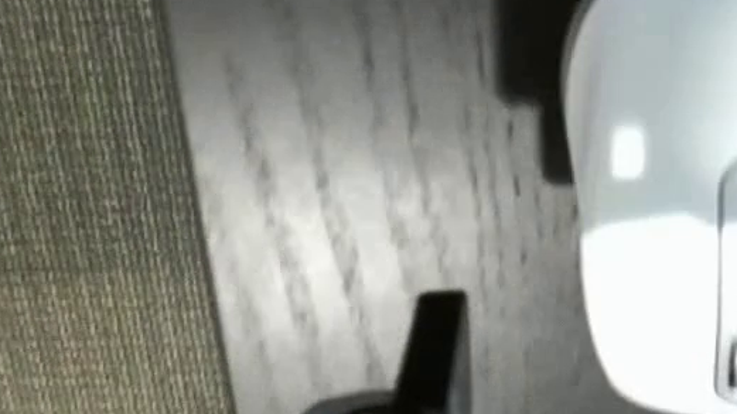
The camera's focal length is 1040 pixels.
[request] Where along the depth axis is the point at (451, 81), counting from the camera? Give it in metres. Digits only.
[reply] 0.20
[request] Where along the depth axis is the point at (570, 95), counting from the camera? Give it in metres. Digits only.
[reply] 0.18
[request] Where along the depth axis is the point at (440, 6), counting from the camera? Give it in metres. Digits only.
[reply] 0.19
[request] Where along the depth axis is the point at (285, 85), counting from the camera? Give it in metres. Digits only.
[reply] 0.20
